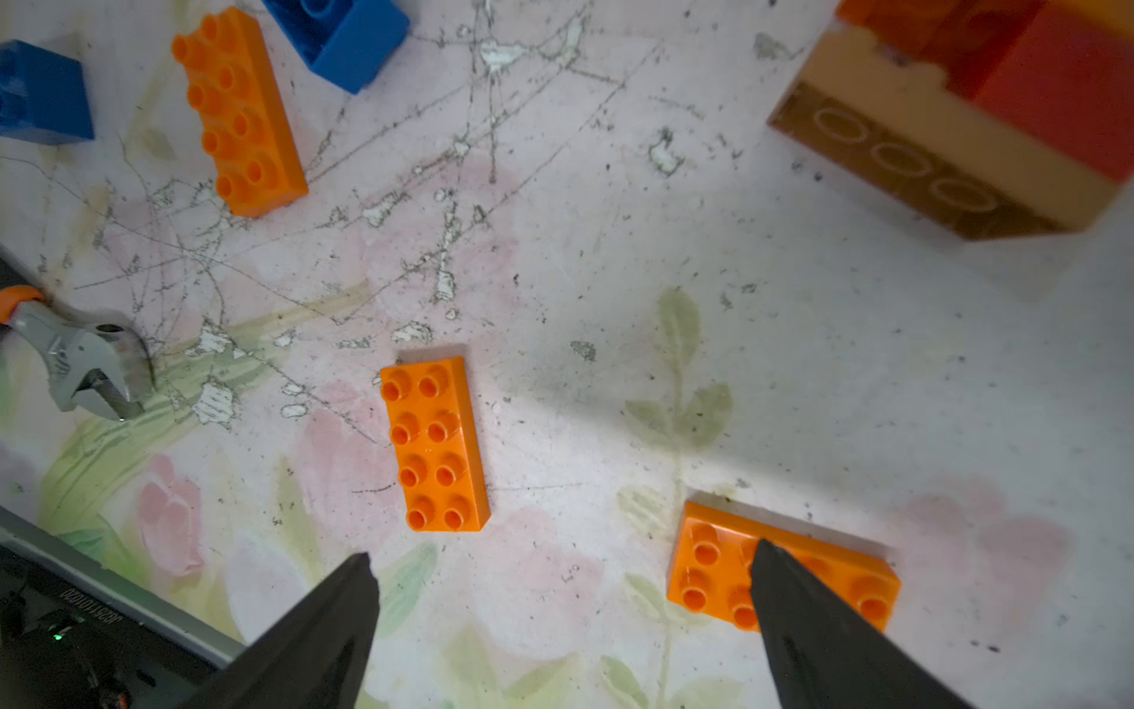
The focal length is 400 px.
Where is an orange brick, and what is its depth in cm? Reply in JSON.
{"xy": [423, 390], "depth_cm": 14.6}
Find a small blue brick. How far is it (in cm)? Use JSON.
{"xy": [344, 35], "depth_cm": 12.3}
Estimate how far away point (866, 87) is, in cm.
8.4
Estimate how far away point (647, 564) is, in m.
0.15
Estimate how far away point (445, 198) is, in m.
0.15
